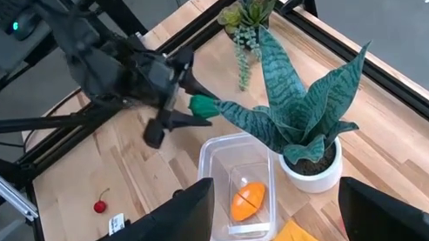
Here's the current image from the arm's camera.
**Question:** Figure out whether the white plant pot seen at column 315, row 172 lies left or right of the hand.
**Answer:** Right

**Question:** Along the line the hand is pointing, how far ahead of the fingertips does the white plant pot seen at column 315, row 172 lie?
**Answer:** Approximately 275 mm

